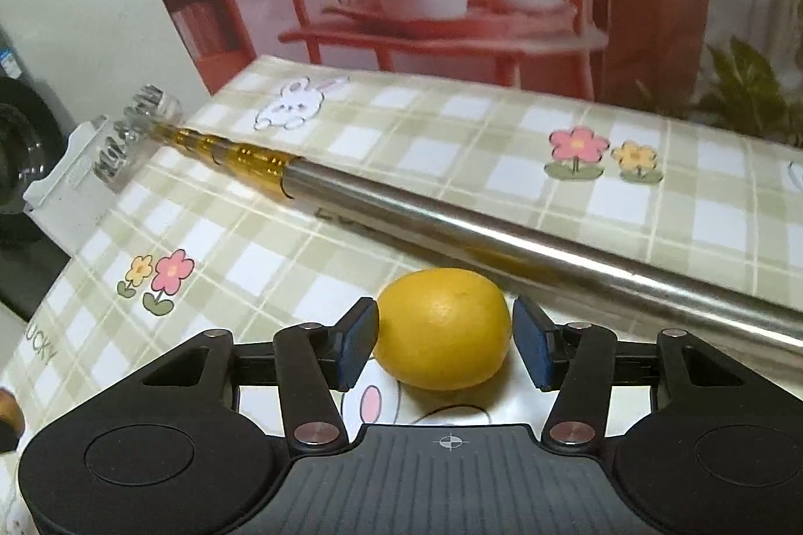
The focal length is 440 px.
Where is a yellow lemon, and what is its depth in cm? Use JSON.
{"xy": [443, 328], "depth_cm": 16.4}
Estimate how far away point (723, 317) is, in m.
0.161
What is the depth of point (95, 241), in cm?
31.2
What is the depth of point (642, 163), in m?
0.265
